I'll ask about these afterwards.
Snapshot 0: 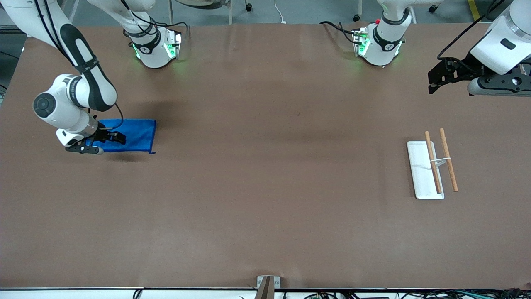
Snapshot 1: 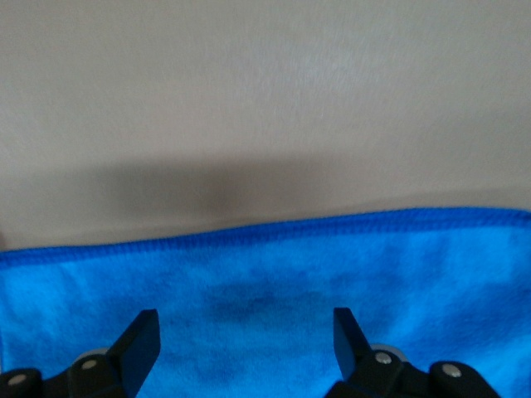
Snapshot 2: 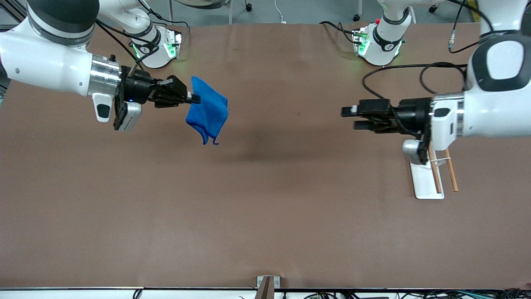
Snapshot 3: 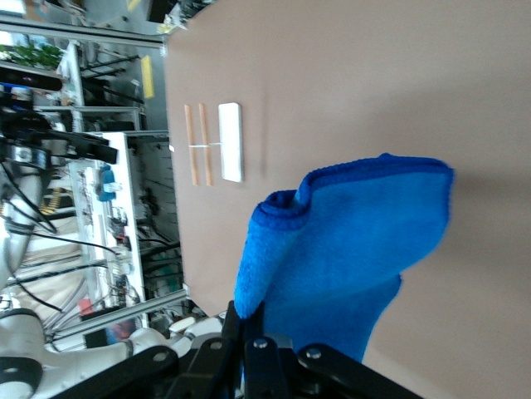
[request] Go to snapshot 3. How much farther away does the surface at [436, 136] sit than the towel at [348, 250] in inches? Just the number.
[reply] 14.0
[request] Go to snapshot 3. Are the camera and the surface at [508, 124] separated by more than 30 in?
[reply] No
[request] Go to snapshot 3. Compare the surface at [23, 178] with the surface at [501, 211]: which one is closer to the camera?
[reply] surface at [501, 211]
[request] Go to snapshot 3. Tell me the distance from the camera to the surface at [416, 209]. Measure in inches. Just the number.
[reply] 7.2
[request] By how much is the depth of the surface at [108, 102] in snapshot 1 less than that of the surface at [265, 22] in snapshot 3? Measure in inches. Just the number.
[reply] 26.9
